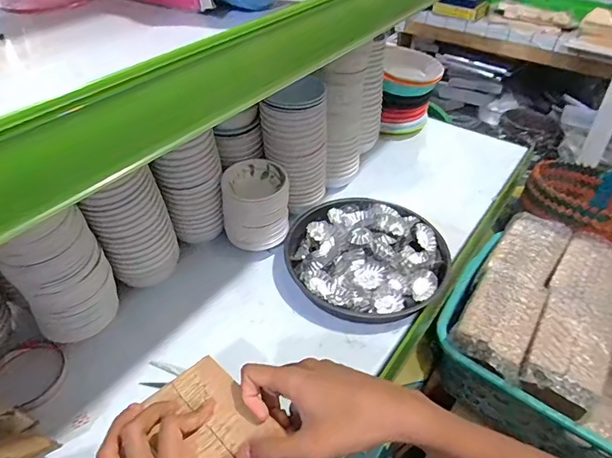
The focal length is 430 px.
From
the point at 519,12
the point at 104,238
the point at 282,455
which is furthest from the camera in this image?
the point at 519,12

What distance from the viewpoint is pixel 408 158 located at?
900 millimetres

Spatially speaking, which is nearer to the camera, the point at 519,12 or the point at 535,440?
the point at 535,440

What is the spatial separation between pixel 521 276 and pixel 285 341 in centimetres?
36.1

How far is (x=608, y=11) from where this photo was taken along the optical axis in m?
1.755

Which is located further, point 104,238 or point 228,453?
point 104,238

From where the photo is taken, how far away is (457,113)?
2406mm

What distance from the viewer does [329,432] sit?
321mm

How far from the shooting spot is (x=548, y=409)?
529 mm

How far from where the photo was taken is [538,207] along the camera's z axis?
75.3 centimetres

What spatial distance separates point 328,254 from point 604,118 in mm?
711

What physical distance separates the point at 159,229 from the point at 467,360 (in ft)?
1.418

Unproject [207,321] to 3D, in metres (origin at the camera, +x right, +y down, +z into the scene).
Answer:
(-0.123, 0.116, 0.542)

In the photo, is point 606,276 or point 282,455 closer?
point 282,455

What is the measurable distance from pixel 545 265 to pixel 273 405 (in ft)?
1.578

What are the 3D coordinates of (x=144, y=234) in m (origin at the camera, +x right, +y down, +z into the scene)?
(-0.195, 0.006, 0.520)

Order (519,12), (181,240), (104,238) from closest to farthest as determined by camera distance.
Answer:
(104,238)
(181,240)
(519,12)

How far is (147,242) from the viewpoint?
53.0 centimetres

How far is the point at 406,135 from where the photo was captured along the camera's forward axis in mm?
881

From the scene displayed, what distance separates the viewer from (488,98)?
7.532 feet

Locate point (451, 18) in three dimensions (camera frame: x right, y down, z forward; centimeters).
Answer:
(68.7, -100.0, 207.2)

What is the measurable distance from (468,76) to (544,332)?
200.6 cm

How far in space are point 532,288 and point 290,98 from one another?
42.5 centimetres
